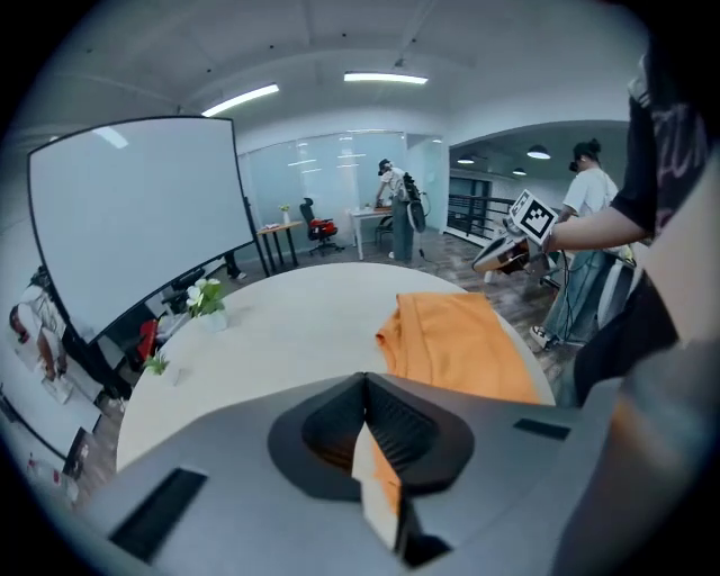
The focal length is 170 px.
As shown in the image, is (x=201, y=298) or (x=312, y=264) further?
(x=312, y=264)

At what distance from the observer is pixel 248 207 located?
38.14 inches

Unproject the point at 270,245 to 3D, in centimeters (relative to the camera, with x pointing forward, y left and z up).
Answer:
(316.4, 181.4, 94.6)

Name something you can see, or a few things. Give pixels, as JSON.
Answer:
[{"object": "projection screen", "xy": [135, 214]}]

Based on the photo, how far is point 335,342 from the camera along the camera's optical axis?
34.3cm

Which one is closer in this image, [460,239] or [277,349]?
[277,349]

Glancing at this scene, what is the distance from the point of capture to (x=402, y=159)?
2986 mm

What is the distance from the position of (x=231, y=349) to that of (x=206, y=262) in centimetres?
78.7

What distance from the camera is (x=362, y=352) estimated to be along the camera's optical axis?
0.313m

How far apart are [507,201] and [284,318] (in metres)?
3.535

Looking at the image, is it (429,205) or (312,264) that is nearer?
(312,264)

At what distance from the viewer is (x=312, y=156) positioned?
108.24 inches

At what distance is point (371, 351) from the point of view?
0.313 metres

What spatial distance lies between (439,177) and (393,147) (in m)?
1.300

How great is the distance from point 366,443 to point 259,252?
1.333 meters

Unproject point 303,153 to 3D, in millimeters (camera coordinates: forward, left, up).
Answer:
(2688, 1103, 2722)

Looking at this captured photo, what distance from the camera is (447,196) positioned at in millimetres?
3420

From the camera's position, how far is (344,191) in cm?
317.9
